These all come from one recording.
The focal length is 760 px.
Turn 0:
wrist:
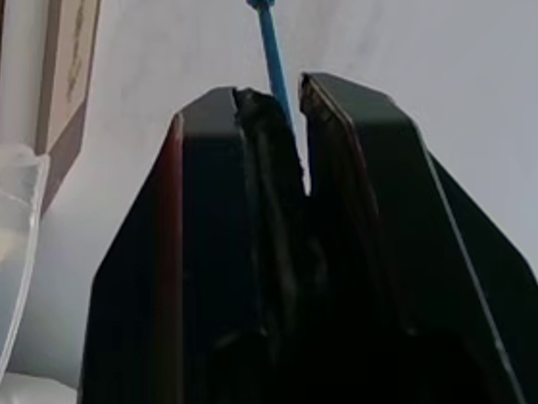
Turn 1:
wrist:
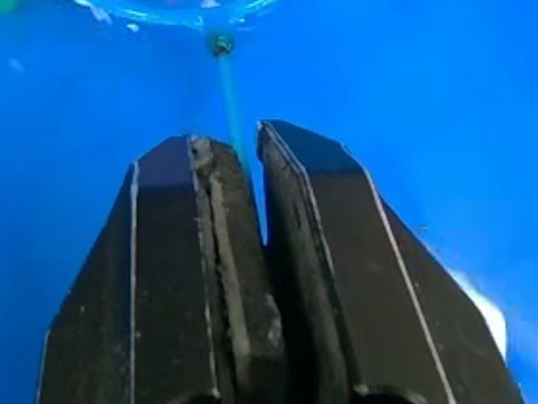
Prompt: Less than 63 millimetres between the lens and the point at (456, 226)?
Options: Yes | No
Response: No

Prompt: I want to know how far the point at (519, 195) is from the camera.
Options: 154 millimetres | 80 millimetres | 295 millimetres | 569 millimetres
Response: 154 millimetres

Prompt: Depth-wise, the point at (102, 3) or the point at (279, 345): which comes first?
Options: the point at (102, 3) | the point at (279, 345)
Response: the point at (279, 345)

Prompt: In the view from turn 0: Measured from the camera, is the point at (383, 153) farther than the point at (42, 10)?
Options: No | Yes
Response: No

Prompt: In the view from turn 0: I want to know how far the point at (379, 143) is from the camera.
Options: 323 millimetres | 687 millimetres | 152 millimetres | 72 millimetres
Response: 72 millimetres

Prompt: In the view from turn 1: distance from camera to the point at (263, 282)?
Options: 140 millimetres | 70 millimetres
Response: 70 millimetres

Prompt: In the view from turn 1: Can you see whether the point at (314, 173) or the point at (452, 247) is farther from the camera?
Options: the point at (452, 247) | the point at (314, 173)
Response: the point at (452, 247)

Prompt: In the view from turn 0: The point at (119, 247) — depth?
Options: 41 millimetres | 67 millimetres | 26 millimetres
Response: 67 millimetres

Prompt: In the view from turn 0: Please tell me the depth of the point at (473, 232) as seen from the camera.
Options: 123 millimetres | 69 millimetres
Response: 69 millimetres

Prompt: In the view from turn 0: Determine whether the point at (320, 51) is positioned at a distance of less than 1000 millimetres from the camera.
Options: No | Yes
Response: Yes

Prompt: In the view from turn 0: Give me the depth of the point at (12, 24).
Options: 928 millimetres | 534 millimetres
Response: 534 millimetres

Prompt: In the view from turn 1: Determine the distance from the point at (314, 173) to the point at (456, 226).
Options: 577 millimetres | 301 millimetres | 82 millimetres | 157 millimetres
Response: 82 millimetres

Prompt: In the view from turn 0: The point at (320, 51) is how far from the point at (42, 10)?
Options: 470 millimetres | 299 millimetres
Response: 299 millimetres

